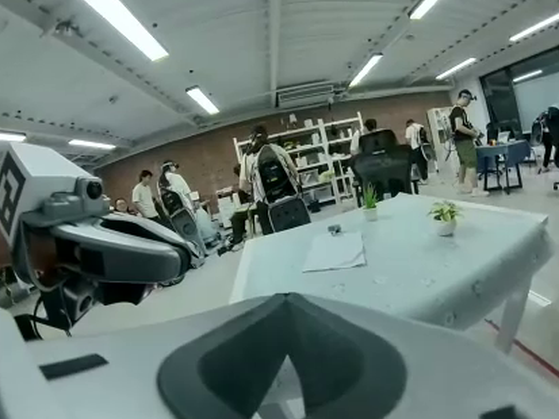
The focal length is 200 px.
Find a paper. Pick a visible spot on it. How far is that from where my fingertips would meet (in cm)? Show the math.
Where the fingertips would meet: at (272, 289), depth: about 10.7 cm
Paper: at (336, 250), depth: about 53.2 cm
Ahead = object depth - fingertip depth = 53.2 - 10.7 = 42.5 cm
Right of the fingertips: about 14.6 cm
Down from the fingertips: about 10.1 cm
Total distance = sqrt(ahead^2 + right^2 + down^2) = sqrt(42.5^2 + 14.6^2 + 10.1^2) = 46.1 cm
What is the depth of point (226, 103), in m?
4.406
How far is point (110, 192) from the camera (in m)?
4.868
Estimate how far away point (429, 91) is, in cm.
489.4
